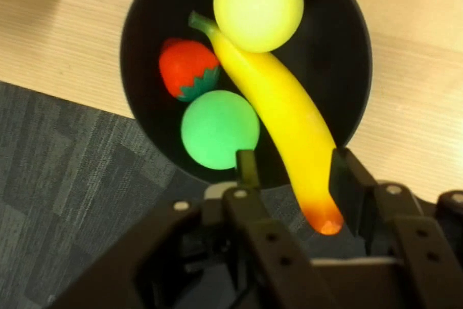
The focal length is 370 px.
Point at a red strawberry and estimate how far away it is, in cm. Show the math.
Pixel: (184, 63)
Opposite edges: (159, 70), (220, 70)
Size in the image = 220 - 159 = 61 px
Real size ≈ 4.8 cm
Depth = focal length * real size / size in the image = 370 * 4.8 / 61 = 29.1 cm
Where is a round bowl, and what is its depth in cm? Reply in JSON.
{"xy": [338, 76], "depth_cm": 27.8}
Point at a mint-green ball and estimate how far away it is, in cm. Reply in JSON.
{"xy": [219, 128], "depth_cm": 27.3}
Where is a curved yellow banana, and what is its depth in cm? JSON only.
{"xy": [289, 106], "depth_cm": 24.9}
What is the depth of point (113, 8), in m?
0.33
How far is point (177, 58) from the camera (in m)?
0.29
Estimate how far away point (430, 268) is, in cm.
8.7
